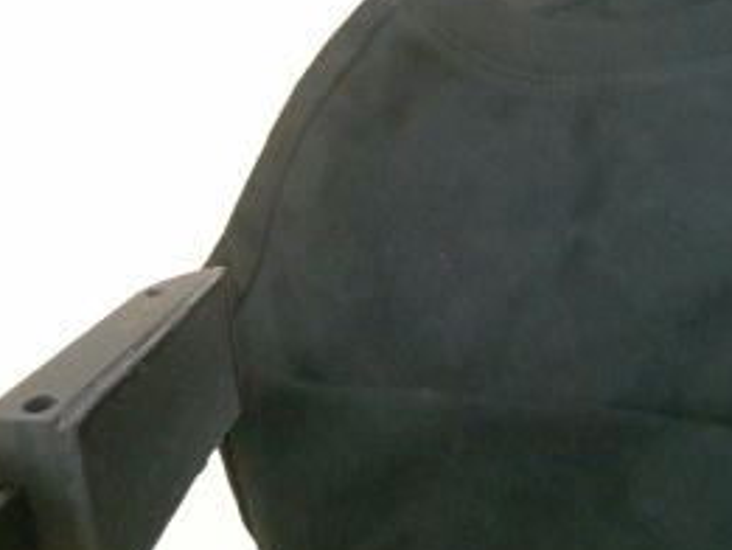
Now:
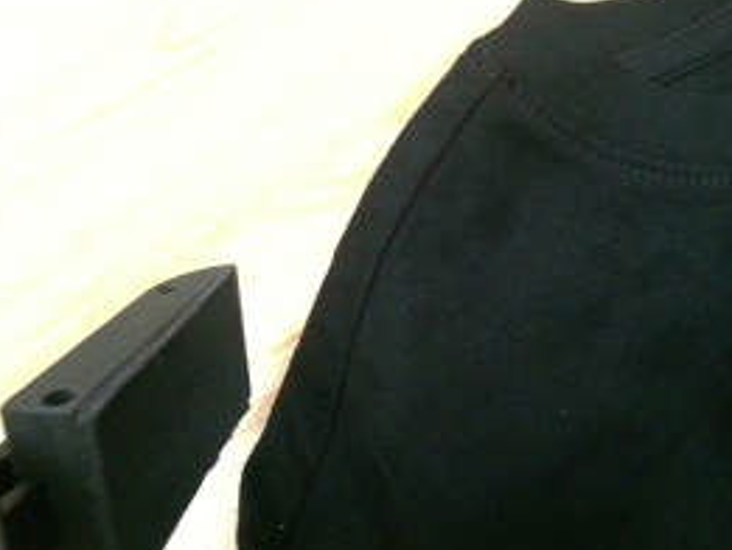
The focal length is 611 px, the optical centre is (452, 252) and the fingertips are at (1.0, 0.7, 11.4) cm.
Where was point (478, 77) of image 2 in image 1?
[385, 3]
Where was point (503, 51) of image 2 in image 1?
out of view
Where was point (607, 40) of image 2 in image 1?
out of view
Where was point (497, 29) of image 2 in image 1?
out of view
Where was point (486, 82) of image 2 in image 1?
[391, 6]
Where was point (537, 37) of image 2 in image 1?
out of view
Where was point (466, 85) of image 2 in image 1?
[377, 9]
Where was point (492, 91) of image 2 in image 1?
[395, 13]
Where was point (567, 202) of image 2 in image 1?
[454, 102]
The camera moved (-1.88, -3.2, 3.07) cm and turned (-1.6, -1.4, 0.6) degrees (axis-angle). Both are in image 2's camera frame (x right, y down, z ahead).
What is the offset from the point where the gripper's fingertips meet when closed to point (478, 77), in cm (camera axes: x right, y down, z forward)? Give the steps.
Same point in image 1: (385, 3)
Lens distortion: small
With the camera's turn undone = (385, 3) rotated by (1.6, 1.4, -0.6) degrees = (397, -16)
Parallax in y = -16 - 77 = -93 px
Pixels from centre = -16 - 252 = -268 px
Depth = (focal length * move down - pixels from centre * move ahead) / parallax = (611 * (-3.2) - (-268) * 3.07) / (-93) = (-1955.2 - (-822.76)) / (-93) = -1132.44 / (-93) = 12.2 cm
Right of the camera = (x - centre x) * depth / focal length = (478 - 452) * 12.2 / 611 = 0.5 cm
Down from the camera = (y - centre y) * depth / focal length = (77 - 252) * 12.2 / 611 = -3.5 cm
From the fingertips = (right, down, depth) - fingertips = (0.5, -3.5, 12.2) - (1.0, 0.7, 11.4) = (-0.5, -4.2, 0.8) cm
Between the fingers? no
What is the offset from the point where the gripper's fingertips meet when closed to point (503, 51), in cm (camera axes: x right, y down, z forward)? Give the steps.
Same point in image 1: out of view, so can't triangulate
Depth ≈ 12.2 cm
Right of the camera = (x - centre x) * depth / focal length = (503 - 452) * 12.2 / 611 = 1.0 cm
Down from the camera = (y - centre y) * depth / focal length = (51 - 252) * 12.2 / 611 = -4.0 cm
From the fingertips = (right, down, depth) - fingertips = (1.0, -4.0, 12.2) - (1.0, 0.7, 11.4) = (0.0, -4.7, 0.8) cm
Between the fingers? no
